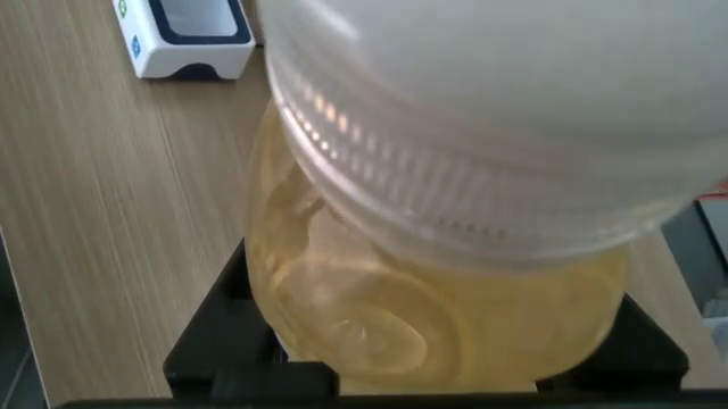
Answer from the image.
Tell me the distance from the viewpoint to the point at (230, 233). 38.0 cm
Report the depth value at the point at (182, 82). 40.0 cm
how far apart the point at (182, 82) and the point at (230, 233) 17.4 cm
